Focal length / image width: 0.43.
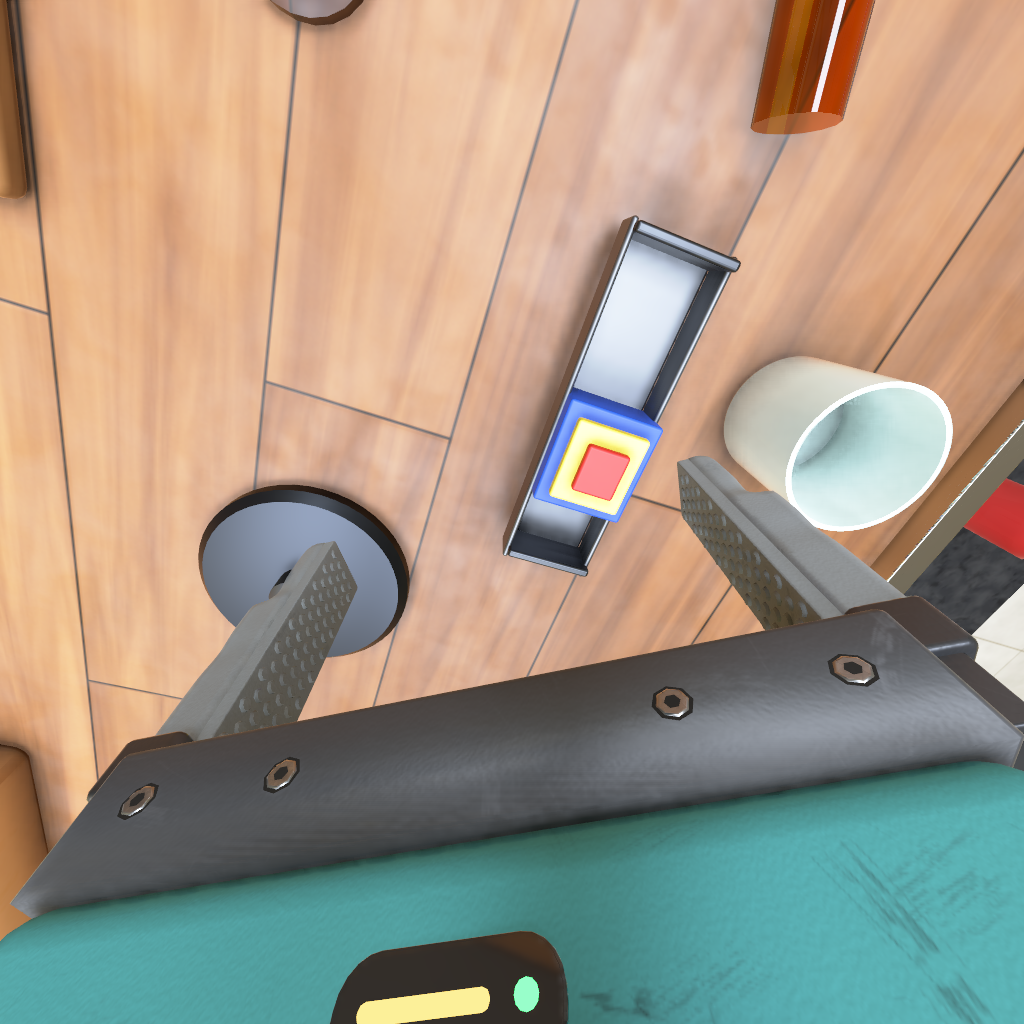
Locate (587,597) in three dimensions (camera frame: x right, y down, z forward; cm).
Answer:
(6.5, 7.3, 40.2)

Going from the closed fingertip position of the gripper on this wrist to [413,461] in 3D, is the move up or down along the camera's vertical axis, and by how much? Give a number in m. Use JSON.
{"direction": "up", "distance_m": 0.042}

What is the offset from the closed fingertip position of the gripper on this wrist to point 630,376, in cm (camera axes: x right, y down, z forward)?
(7.9, -9.3, 15.2)

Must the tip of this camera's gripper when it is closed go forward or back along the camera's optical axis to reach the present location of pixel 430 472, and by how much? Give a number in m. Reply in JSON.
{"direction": "forward", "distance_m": 0.193}

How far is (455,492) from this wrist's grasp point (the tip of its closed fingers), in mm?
207

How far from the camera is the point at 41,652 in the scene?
419 millimetres

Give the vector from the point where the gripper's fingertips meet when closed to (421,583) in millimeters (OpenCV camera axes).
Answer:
(-74, 55, 239)

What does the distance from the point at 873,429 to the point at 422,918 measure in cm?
36.1

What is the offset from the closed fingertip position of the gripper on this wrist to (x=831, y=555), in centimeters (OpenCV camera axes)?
(6.2, 0.3, -6.3)

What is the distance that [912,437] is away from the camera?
27.0cm

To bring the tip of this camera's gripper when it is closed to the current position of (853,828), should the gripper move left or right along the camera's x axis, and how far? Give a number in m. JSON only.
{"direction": "right", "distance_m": 0.031}

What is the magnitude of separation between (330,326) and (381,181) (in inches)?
3.44

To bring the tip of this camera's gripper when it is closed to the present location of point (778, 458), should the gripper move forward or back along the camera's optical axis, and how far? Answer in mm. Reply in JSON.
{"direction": "forward", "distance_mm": 109}

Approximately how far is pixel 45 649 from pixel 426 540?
365 millimetres

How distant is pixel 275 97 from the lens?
24.7 centimetres

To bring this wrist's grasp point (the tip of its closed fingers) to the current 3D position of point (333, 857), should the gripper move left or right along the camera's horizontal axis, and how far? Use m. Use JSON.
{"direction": "left", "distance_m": 0.018}

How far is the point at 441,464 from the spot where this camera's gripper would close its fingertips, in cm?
20.1

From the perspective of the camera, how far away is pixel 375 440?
1.096 ft

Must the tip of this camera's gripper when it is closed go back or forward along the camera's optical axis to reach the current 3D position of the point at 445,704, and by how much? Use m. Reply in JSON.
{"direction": "back", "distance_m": 0.088}

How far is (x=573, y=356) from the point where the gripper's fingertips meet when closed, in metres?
0.17
